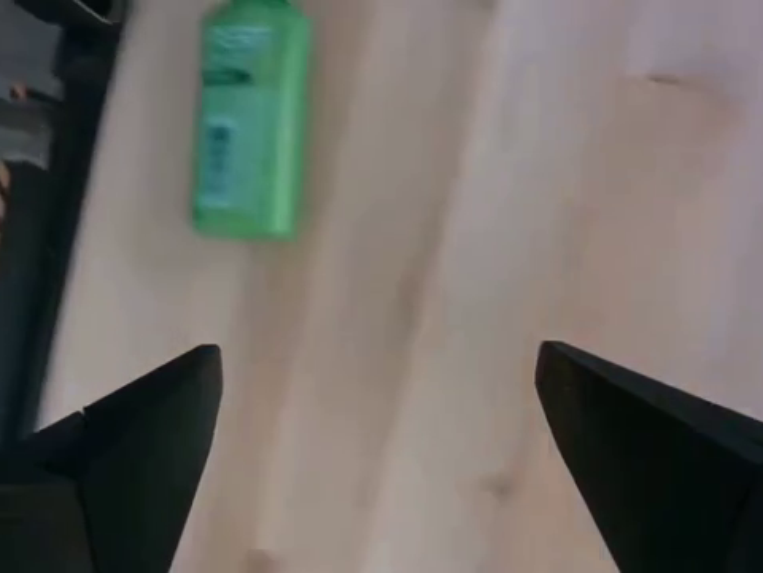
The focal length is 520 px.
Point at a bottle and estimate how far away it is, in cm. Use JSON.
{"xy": [253, 118], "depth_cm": 16.9}
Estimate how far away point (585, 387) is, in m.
0.09
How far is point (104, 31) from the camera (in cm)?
19.4
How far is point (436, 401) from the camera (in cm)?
18.6
